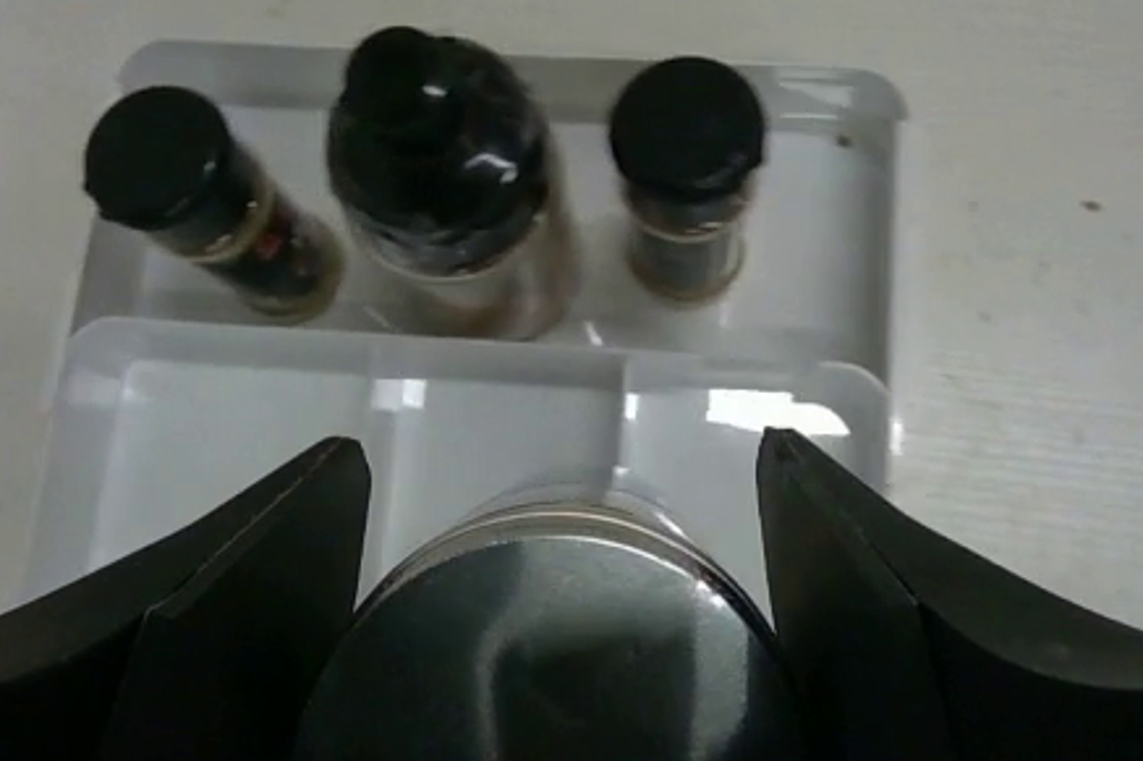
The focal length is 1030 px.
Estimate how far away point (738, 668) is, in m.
0.10
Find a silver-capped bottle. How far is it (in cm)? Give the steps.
Pixel: (553, 736)
Opposite edges: (302, 723), (799, 723)
Apparent size = 799 - 302 = 497 px
Physical size ≈ 4.7 cm
Distance from the camera = focal length * physical size / apparent size = 1030 * 4.7 / 497 = 9.7 cm
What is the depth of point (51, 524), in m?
0.33
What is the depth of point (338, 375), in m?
0.36
